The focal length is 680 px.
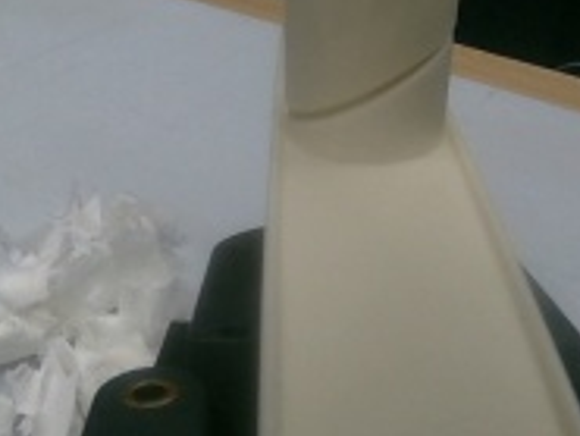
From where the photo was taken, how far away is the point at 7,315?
0.210 meters

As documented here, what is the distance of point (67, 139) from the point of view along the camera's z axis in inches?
13.31

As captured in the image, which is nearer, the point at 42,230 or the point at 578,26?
the point at 42,230

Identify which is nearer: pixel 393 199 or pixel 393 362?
pixel 393 362

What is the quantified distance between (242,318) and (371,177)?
30 millimetres

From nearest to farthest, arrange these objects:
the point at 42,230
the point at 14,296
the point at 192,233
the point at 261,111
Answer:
the point at 14,296 < the point at 42,230 < the point at 192,233 < the point at 261,111

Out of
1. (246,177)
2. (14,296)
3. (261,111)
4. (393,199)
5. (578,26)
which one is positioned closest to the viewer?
(393,199)

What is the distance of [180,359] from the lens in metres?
0.083

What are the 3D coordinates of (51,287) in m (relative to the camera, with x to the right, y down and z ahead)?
(-0.073, 0.021, 0.210)

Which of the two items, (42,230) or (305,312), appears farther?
(42,230)

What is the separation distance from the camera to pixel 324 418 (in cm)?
7.0

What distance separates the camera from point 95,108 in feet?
1.198

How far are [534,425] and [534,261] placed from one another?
22.2 centimetres

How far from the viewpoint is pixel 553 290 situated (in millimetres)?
263

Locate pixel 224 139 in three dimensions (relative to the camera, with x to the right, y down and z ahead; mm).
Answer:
(-33, -38, 344)

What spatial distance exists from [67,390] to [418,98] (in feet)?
0.501

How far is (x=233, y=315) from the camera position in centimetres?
8.8

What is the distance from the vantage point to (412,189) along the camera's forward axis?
0.098 m

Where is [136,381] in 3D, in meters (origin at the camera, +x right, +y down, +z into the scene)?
(-0.017, 0.018, 0.075)

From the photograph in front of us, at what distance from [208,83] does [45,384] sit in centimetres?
22.8

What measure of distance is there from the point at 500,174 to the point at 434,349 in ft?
0.891

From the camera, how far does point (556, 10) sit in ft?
5.346
